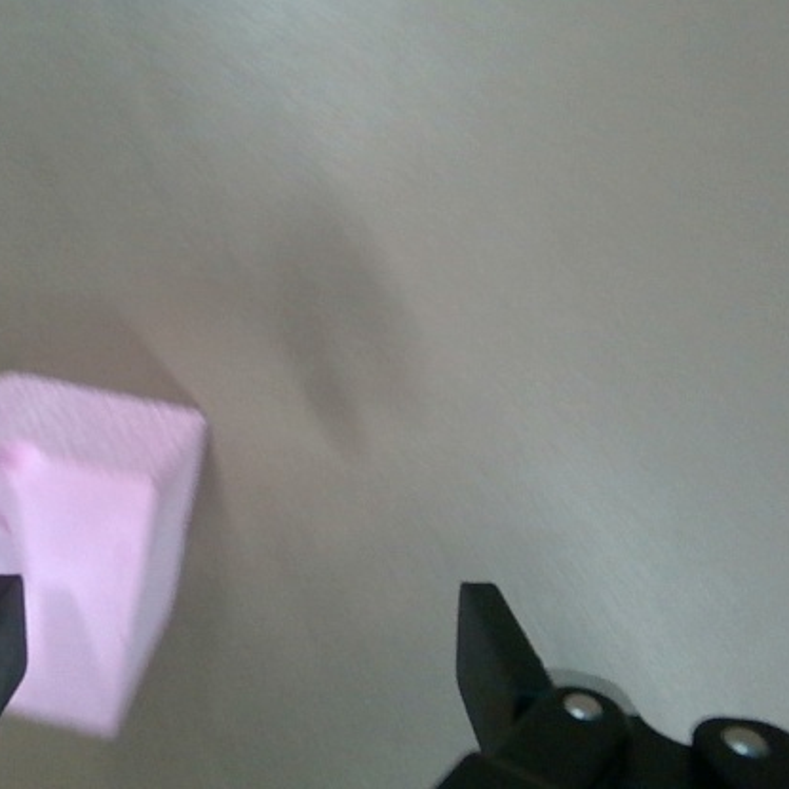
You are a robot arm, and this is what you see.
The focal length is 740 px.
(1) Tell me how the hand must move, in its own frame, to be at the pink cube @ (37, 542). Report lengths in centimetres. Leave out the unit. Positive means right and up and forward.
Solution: -4.5, 1.8, -0.2
